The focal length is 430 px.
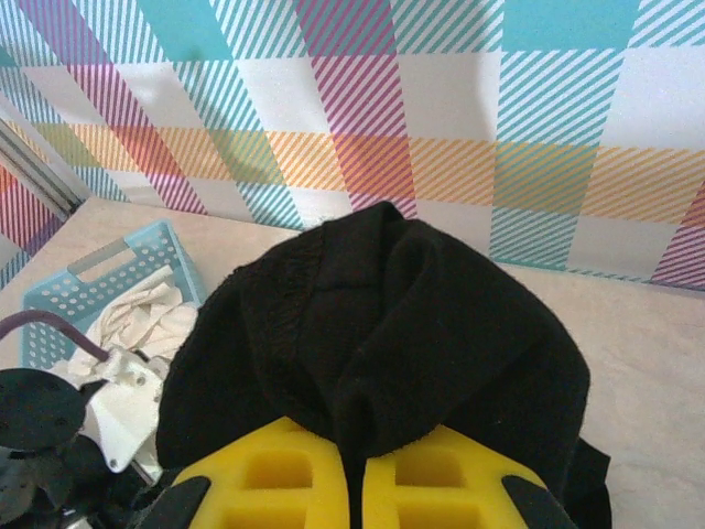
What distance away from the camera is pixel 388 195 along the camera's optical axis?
52.0cm

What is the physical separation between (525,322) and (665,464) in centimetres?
40.3

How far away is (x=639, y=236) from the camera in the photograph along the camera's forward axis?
43.8 centimetres

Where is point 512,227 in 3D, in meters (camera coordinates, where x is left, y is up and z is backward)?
(-0.188, 0.044, -0.490)

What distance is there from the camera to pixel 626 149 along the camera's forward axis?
1.219 ft

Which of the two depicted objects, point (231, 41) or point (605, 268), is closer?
point (231, 41)

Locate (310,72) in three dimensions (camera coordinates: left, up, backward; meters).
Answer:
(0.036, 0.189, -0.420)

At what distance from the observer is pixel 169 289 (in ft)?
1.909

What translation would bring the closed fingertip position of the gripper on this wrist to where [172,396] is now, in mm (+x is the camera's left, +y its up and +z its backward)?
(39, 7, 0)

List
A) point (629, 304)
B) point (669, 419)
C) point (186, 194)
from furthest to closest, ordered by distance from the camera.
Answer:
point (186, 194)
point (629, 304)
point (669, 419)

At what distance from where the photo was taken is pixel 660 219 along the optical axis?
41.4 centimetres

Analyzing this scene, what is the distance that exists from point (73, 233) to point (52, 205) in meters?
0.119

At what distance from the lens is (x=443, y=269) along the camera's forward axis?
0.255 ft

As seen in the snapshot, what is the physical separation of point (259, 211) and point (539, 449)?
594 millimetres

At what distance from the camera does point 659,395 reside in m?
0.399

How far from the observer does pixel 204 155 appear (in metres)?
0.584

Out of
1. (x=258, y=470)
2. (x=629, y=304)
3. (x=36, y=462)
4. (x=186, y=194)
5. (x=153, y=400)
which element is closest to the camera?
(x=258, y=470)

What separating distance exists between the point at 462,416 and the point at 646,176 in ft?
1.339

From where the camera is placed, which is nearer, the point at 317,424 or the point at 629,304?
the point at 317,424

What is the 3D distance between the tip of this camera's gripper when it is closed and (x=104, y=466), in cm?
29.3

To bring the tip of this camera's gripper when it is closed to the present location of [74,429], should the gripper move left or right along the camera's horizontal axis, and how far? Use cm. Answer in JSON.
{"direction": "left", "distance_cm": 15.6}

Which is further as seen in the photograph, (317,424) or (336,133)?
(336,133)

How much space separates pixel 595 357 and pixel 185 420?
44.7 cm

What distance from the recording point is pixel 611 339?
1.439ft

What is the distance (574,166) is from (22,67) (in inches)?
26.96

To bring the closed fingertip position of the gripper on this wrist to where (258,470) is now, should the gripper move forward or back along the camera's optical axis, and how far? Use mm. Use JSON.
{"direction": "back", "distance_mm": 23}

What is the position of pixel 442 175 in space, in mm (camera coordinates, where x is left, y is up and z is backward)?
(-102, 97, -466)
